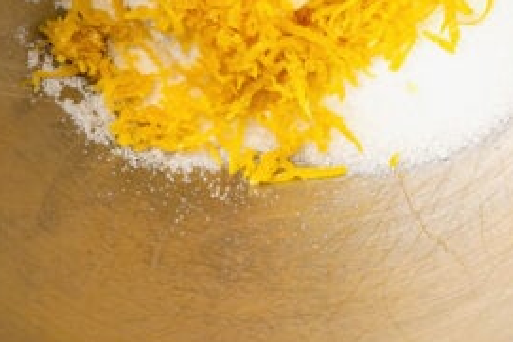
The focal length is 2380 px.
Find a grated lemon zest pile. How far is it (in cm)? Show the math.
Location: (231, 27)
Opposite edges: (57, 0), (453, 46)
Span in pixels = √((453 − 57)² + (46 − 0)²) = 399 px
Real span ≈ 8.9 cm
Distance = focal length × real span ÷ span in pixels = 2380 × 8.9 ÷ 399 = 53.1 cm
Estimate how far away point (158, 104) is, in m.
0.533
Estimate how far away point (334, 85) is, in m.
0.530
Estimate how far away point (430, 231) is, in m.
0.524
